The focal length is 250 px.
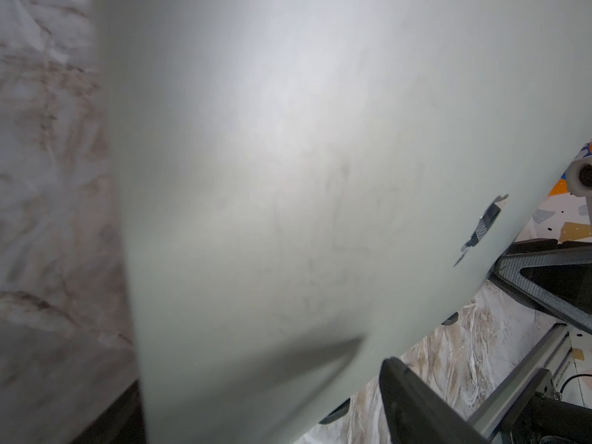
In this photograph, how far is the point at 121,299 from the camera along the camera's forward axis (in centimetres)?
10.9

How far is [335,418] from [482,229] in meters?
0.140

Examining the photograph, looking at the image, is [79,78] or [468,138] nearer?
[468,138]

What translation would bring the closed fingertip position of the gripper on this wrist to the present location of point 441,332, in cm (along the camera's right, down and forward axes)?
(15.9, 5.6, 17.6)

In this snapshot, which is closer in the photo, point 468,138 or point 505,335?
point 468,138

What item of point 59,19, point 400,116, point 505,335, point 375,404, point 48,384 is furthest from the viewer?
point 505,335

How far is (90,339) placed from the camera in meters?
0.100

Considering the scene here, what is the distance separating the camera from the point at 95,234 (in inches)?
4.25

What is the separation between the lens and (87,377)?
0.320ft

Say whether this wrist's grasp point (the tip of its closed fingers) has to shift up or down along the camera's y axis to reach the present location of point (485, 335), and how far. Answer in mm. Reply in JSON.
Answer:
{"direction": "down", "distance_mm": 84}

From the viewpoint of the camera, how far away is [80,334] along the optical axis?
0.324ft

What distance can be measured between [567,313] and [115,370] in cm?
31.9

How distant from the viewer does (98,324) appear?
0.338 ft

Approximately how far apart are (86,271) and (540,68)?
17.6 cm

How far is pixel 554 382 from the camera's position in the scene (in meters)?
0.429

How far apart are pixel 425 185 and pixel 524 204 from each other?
0.164m

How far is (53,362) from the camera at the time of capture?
9.2 centimetres

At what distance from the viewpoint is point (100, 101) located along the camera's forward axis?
0.388 ft

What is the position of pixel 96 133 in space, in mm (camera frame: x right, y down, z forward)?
(-96, -40, 115)

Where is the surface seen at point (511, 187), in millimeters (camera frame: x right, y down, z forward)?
(105, -16, 129)

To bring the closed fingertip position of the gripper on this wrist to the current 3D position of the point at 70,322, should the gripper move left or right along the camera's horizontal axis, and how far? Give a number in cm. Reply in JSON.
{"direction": "left", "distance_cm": 8.9}

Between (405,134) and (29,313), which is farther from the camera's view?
(29,313)

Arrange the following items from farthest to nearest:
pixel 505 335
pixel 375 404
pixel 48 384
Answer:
pixel 505 335, pixel 375 404, pixel 48 384

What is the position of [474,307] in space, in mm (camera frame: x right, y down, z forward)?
(223, 102, 324)

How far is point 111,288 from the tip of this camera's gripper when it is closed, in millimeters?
84

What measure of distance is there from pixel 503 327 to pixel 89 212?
0.494 m

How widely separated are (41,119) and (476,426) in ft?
1.443
